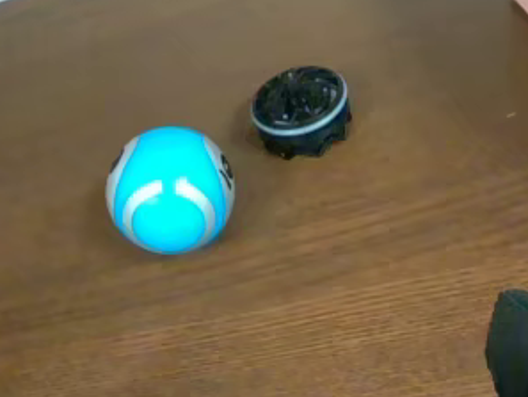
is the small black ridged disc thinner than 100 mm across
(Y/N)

Y

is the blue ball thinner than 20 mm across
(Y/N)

N

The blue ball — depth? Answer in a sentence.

Its depth is about 250 mm.

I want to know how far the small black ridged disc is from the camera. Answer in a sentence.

That's 304 mm.

